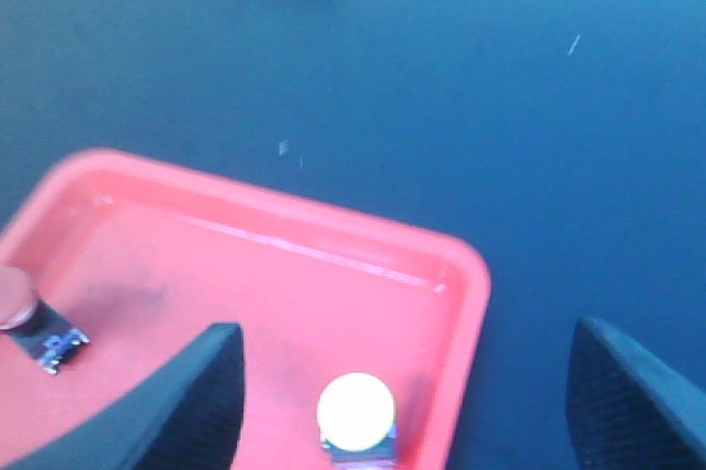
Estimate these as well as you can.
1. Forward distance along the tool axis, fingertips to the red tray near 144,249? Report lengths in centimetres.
33.3 centimetres
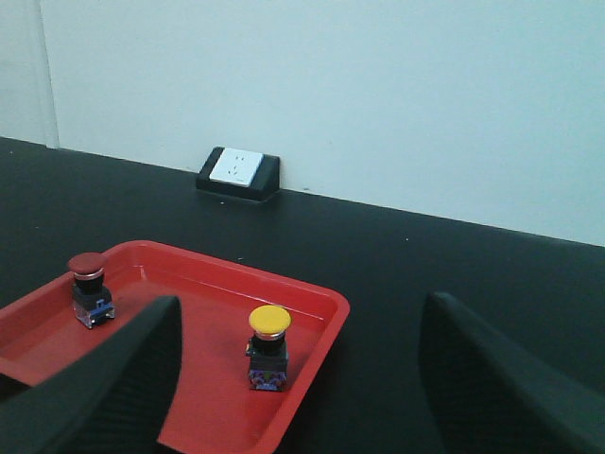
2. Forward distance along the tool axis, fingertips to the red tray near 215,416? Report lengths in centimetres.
22.5 centimetres
